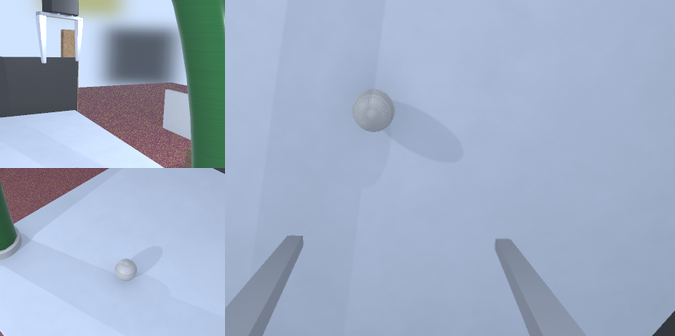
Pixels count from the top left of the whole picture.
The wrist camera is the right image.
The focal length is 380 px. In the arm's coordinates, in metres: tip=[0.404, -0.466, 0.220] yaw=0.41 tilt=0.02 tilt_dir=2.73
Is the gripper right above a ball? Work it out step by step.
Ball: at (373, 110)
Spot straight below the gripper: (406, 120)
Error right in the image ≈ -0.031 m
Error up in the image ≈ 0.017 m
Image right, in the arm's axes = (cos(yaw), sin(yaw)) = (cos(0.41), sin(0.41)) = (0.917, 0.399)
Image up, in the arm's axes = (-sin(yaw), cos(yaw)) = (-0.399, 0.917)
Move = error right × image right + error up × image up = -0.031 × (0.917, 0.399) + 0.017 × (-0.399, 0.917) = (-0.035, 0.003) m
New position = tip + move = (0.404, -0.466) + (-0.035, 0.003) = (0.369, -0.463) m
Distance to move = √((-0.035)² + 0.003²) = 0.035 m
Lined up (within 0.02 m)? 0.035 ≥ 0.02, so no
